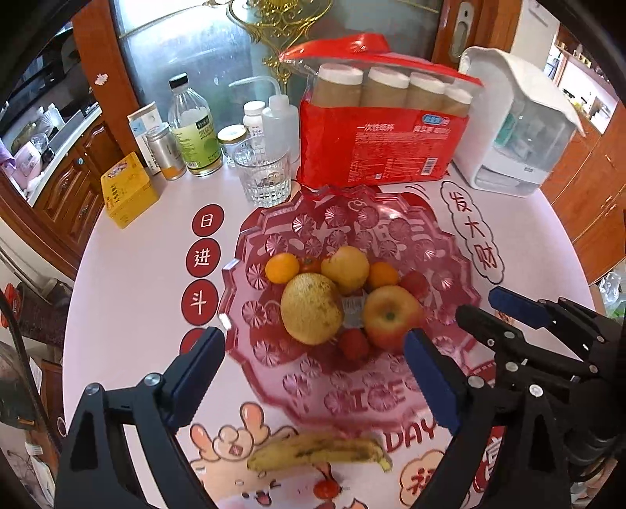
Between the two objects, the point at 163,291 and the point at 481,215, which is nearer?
the point at 163,291

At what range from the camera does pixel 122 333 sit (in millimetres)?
254

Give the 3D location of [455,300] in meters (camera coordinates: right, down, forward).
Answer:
(0.160, 0.039, 0.231)

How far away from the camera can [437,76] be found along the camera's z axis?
0.228 m

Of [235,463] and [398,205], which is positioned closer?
[235,463]

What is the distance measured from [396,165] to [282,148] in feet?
0.581

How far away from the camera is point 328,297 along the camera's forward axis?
8.72 inches

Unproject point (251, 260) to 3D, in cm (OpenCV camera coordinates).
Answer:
(-6.3, -0.5, 24.7)

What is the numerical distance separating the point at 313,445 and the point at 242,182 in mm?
335

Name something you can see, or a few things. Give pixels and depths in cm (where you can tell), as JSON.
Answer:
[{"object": "small red fruit", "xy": [327, 488]}, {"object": "printed tablecloth", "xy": [129, 298], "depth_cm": 27.9}, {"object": "red-yellow apple", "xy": [391, 316], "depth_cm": 21.8}, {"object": "glass tumbler", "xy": [266, 178]}, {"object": "white appliance", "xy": [517, 129]}, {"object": "pink plastic bowl", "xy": [450, 251], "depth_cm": 24.7}]

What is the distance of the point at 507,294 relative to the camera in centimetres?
13.7

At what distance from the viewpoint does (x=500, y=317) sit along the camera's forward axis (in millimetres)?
269

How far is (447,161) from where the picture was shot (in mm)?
346

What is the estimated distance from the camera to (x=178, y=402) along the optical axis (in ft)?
0.213

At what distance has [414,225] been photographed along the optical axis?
27.4cm

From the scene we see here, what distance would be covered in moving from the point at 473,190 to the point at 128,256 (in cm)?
64.6

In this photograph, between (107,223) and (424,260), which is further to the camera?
(107,223)

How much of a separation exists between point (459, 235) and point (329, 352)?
0.277m
